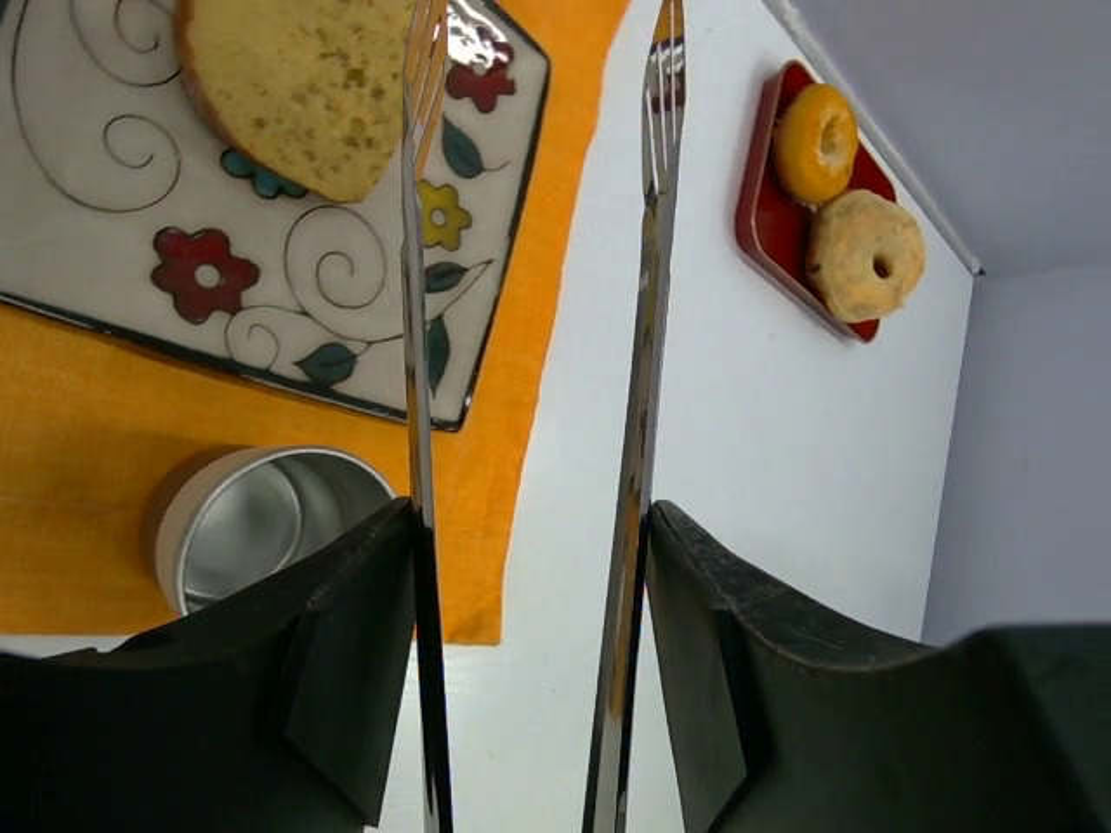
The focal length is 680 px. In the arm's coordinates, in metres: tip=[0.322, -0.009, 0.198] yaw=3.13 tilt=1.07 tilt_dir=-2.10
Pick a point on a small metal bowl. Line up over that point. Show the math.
Small metal bowl: pixel (256, 511)
Going straight down, the gripper lands at: (312, 466)
Offset right in the image ≈ -0.002 m
Offset up in the image ≈ -0.022 m
Image right, in the arm's axes = (cos(yaw), sin(yaw)) = (cos(3.13), sin(3.13)) = (-1.000, 0.012)
Image up, in the arm's axes = (-sin(yaw), cos(yaw)) = (-0.012, -1.000)
Move = offset right * image right + offset up * image up = -0.002 * (-1.000, 0.012) + (-0.022) * (-0.012, -1.000) = (0.002, 0.022) m
Target = tip + move = (0.322, -0.009) + (0.002, 0.022) = (0.324, 0.013) m
Distance to move = sqrt(0.002^2 + 0.022^2) = 0.022 m
Lined up to begin with (within 0.02 m)? 0.022 >= 0.02, so no
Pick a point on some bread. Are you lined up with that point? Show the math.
Bread: pixel (295, 78)
Going straight down, the gripper lands at: (312, 466)
Offset right in the image ≈ 0.004 m
Offset up in the image ≈ 0.148 m
Image right, in the arm's axes = (cos(yaw), sin(yaw)) = (cos(3.13), sin(3.13)) = (-1.000, 0.012)
Image up, in the arm's axes = (-sin(yaw), cos(yaw)) = (-0.012, -1.000)
Move = offset right * image right + offset up * image up = 0.004 * (-1.000, 0.012) + 0.148 * (-0.012, -1.000) = (-0.006, -0.148) m
Target = tip + move = (0.322, -0.009) + (-0.006, -0.148) = (0.316, -0.157) m
Distance to move = sqrt((-0.006)^2 + (-0.148)^2) = 0.148 m
Lined up (within 0.02 m)? 0.148 >= 0.02, so no
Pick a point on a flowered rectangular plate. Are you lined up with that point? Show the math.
Flowered rectangular plate: pixel (144, 235)
Going straight down, the gripper lands at: (312, 466)
Offset right in the image ≈ -0.043 m
Offset up in the image ≈ 0.085 m
Image right, in the arm's axes = (cos(yaw), sin(yaw)) = (cos(3.13), sin(3.13)) = (-1.000, 0.012)
Image up, in the arm's axes = (-sin(yaw), cos(yaw)) = (-0.012, -1.000)
Move = offset right * image right + offset up * image up = -0.043 * (-1.000, 0.012) + 0.085 * (-0.012, -1.000) = (0.042, -0.086) m
Target = tip + move = (0.322, -0.009) + (0.042, -0.086) = (0.364, -0.095) m
Distance to move = sqrt(0.042^2 + (-0.086)^2) = 0.096 m
Lined up (within 0.02 m)? 0.096 >= 0.02, so no
